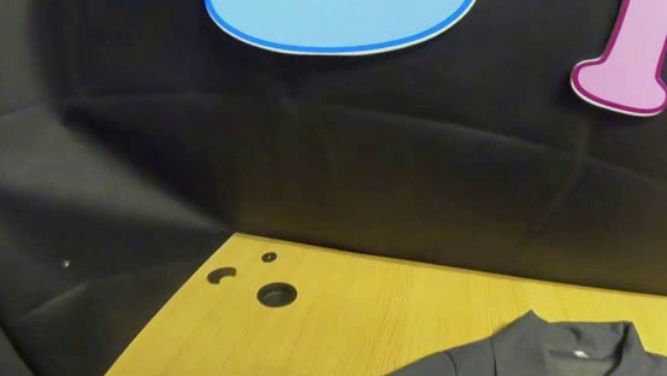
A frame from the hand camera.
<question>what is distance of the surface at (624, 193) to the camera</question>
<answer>14.6 inches</answer>
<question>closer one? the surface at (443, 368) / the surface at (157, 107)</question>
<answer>the surface at (443, 368)</answer>
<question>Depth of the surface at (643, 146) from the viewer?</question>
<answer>13.0 inches</answer>
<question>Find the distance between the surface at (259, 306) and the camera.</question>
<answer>19.0 inches</answer>
